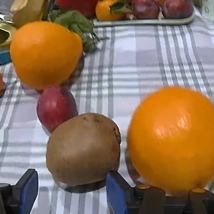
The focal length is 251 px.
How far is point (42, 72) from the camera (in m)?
0.23
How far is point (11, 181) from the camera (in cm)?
20.1
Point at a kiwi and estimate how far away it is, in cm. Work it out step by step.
Pixel: (83, 149)
Edges: (45, 154), (120, 144)
Apparent span = √((120 − 45)² + (154 − 144)²) = 76 px
Real span ≈ 5.1 cm
Distance = focal length × real span ÷ apparent span = 251 × 5.1 ÷ 76 = 16.8 cm
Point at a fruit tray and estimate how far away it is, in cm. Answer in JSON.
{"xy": [144, 22], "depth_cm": 29.1}
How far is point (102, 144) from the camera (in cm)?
15.4
